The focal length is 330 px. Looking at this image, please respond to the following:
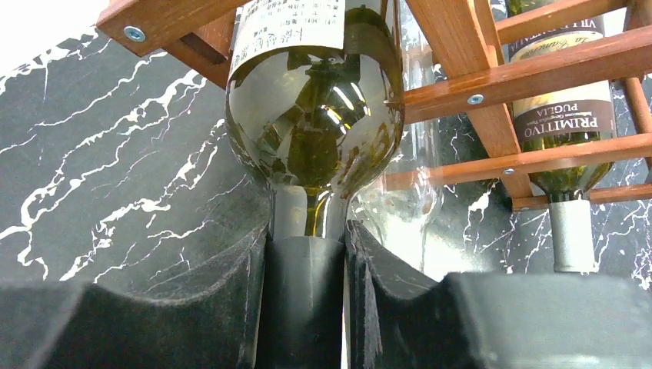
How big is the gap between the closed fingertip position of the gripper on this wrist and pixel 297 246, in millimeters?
34

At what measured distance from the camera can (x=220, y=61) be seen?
0.158m

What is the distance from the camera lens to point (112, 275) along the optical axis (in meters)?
0.238

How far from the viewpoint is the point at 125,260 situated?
243 mm

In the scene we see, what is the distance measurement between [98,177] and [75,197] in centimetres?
2.1

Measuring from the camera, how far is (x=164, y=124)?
283mm

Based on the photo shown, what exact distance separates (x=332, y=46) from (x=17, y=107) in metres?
0.287

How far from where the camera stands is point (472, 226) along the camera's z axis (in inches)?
12.52

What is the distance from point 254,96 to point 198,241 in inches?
6.92

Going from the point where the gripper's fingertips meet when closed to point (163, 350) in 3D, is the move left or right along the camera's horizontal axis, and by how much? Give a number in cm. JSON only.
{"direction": "left", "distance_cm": 1.7}

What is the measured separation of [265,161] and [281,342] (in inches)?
2.42

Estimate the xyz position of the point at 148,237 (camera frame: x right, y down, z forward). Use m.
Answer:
(-0.135, 0.037, 0.252)

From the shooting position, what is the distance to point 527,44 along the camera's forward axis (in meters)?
0.284

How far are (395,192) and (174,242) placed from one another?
0.559 feet

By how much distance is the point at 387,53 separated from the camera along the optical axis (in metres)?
0.131

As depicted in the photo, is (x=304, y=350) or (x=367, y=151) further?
(x=367, y=151)

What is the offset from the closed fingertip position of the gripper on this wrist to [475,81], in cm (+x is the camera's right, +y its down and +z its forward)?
(7.6, -6.6, 0.2)

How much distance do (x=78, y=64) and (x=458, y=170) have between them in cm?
32.7

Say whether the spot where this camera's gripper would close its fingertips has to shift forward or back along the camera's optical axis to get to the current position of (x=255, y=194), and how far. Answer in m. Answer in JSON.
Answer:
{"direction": "forward", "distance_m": 0.132}

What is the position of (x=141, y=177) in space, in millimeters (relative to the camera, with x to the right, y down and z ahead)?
(-148, -9, 265)

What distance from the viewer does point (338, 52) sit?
4.57 inches

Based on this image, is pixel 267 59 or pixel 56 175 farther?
pixel 56 175

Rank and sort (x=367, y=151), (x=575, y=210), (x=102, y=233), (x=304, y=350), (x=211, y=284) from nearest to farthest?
(x=211, y=284)
(x=304, y=350)
(x=367, y=151)
(x=102, y=233)
(x=575, y=210)

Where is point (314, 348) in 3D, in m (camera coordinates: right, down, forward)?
(-0.004, 0.051, 0.105)

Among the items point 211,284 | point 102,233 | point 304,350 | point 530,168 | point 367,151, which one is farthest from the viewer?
point 102,233

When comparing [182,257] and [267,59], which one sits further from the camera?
[182,257]

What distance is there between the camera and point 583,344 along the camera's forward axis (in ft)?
0.099
